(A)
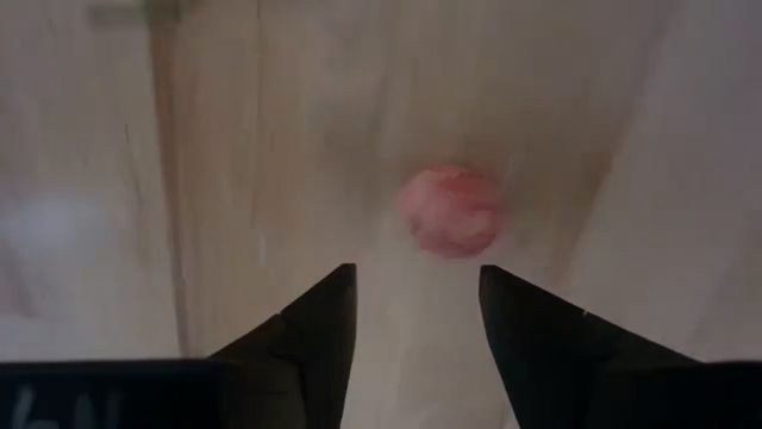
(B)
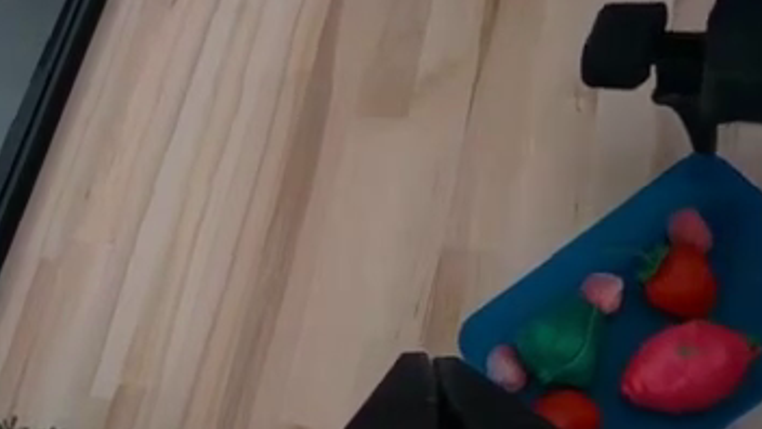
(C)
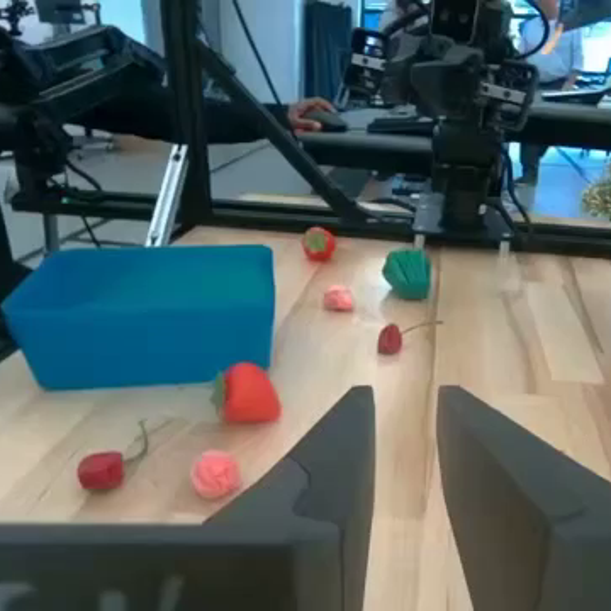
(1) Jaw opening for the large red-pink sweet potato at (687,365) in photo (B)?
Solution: 5.4 centimetres.
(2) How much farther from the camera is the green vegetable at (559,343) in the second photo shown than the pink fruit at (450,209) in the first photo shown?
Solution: 29.3 centimetres.
